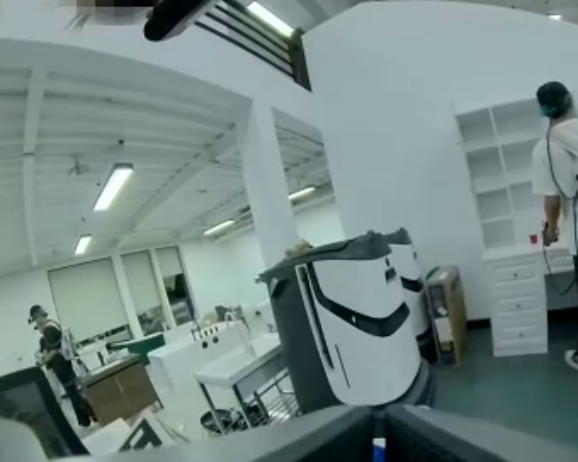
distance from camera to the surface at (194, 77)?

Approximately 1.71 m.

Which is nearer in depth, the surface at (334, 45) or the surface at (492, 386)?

The surface at (492, 386) is the nearer one.

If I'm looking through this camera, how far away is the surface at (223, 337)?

3.98 m or so.

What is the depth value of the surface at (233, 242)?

About 6.23 m from the camera.

